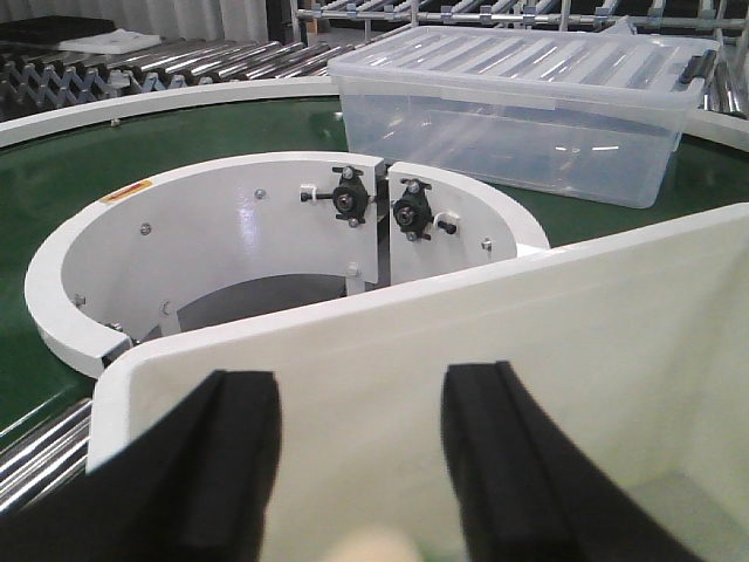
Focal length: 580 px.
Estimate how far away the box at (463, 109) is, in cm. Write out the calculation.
Physical size ≈ 50.6 cm
Edge pixels: (342, 102), (684, 123)
Apparent size = √((684 - 342)² + (123 - 102)²) = 343 px
Depth = focal length · physical size / apparent size = 580 · 50.6 / 343 = 85.6 cm
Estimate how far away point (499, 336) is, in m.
0.321
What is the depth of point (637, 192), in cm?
81.8
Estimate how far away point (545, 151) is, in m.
0.843
